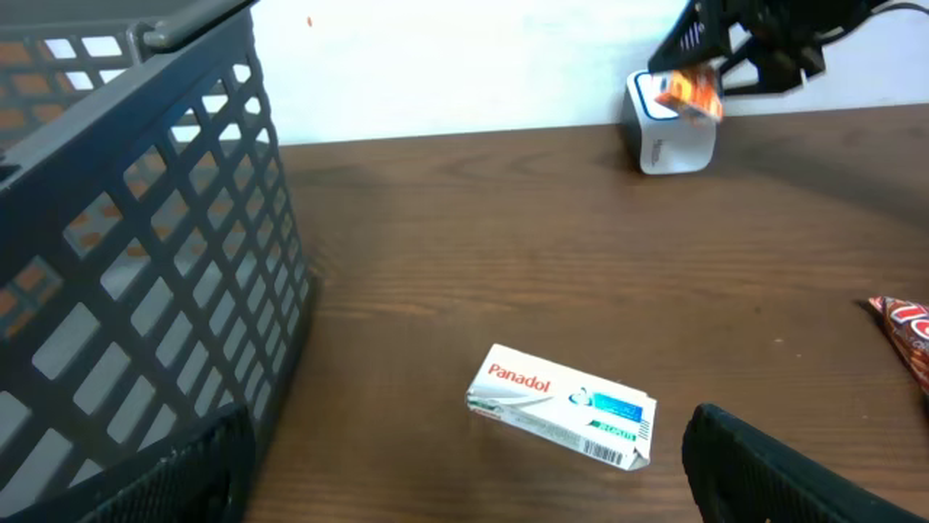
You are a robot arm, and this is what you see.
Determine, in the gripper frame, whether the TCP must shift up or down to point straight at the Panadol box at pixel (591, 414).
Down
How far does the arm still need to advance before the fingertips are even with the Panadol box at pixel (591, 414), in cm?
~17.7 cm
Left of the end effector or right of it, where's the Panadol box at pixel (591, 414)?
Right
